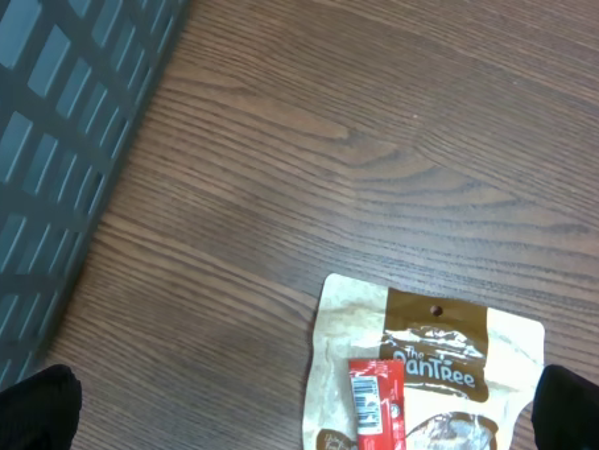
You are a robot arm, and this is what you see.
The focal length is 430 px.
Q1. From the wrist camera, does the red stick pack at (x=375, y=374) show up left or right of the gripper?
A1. right

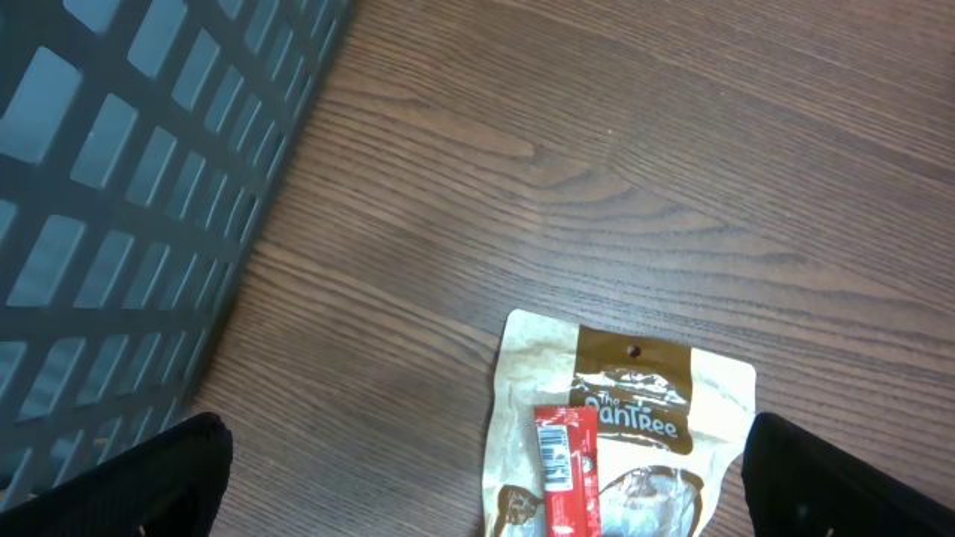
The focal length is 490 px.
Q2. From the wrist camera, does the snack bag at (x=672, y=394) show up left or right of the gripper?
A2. right

